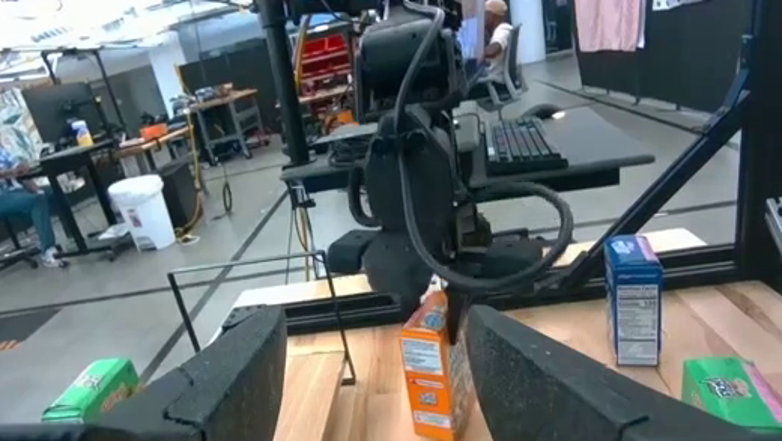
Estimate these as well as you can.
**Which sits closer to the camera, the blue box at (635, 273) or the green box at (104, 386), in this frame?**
The green box

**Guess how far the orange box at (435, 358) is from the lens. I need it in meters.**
0.441 meters

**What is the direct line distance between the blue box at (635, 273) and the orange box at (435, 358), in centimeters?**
22.4 centimeters

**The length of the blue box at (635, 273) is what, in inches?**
5.4 inches

